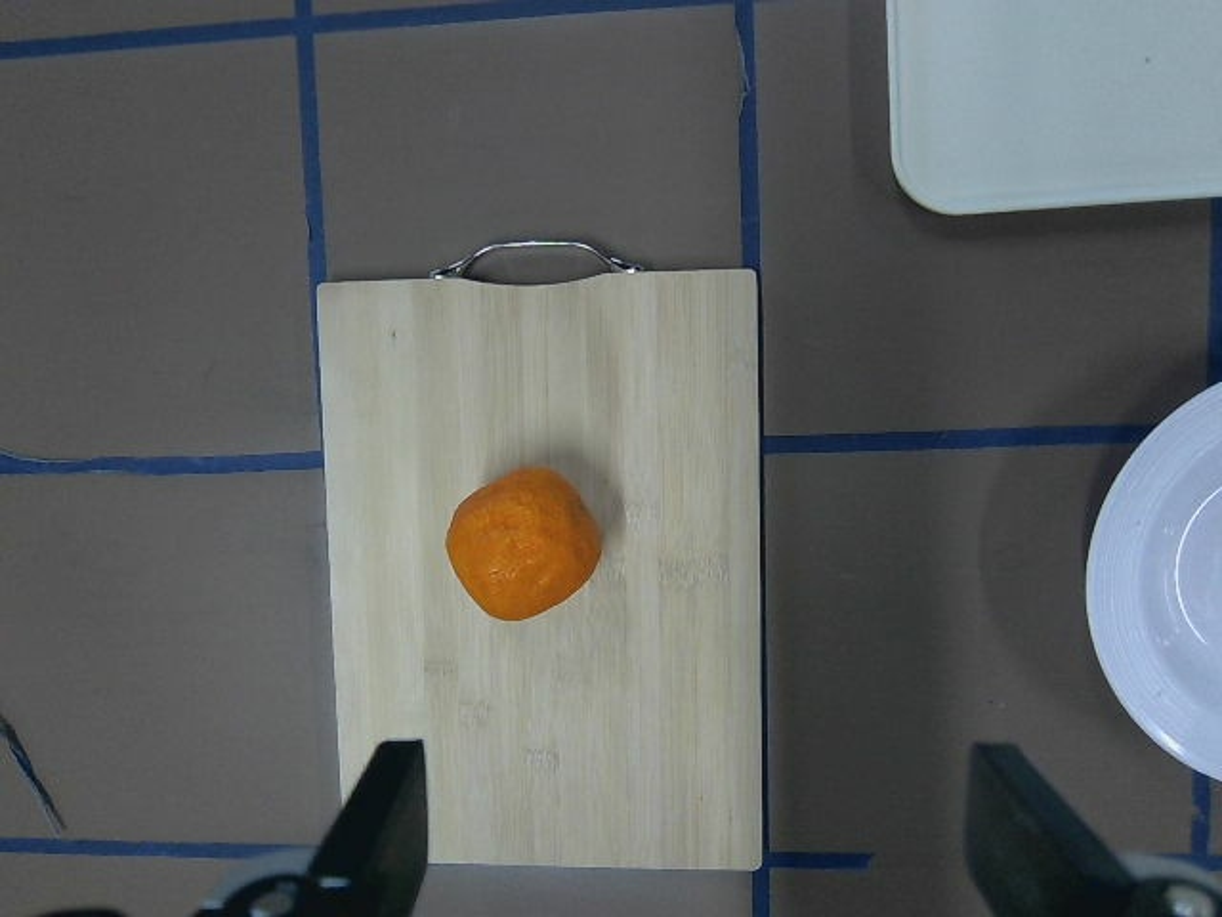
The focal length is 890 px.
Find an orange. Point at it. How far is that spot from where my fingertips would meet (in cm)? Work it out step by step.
Where the fingertips would meet: at (684, 779), depth ≈ 16.0 cm
Orange: at (526, 545), depth ≈ 42.3 cm
Forward = object depth − fingertip depth = 42.3 − 16.0 = 26.3 cm
Right of the fingertips ≈ -5.5 cm
Down from the fingertips ≈ -1.8 cm
Distance = √(forward² + right² + down²) = √(26.3² + (-5.5)² + (-1.8)²) = 26.9 cm
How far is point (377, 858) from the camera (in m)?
0.119
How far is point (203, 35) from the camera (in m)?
0.494
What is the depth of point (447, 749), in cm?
50.9
